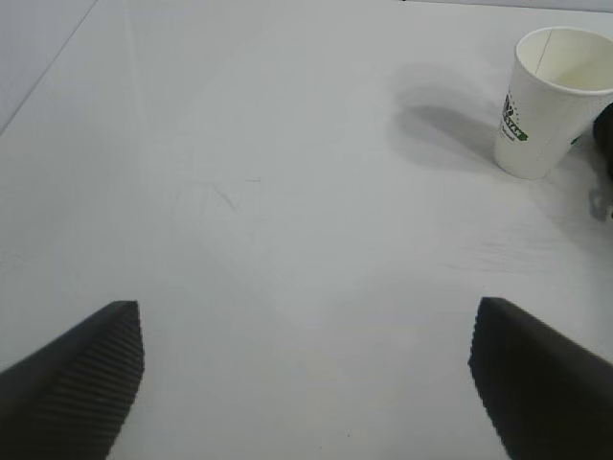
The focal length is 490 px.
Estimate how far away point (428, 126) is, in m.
0.52
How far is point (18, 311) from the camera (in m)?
0.40
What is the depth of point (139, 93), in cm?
55.9
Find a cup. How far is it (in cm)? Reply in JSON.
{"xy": [560, 88], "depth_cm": 37.2}
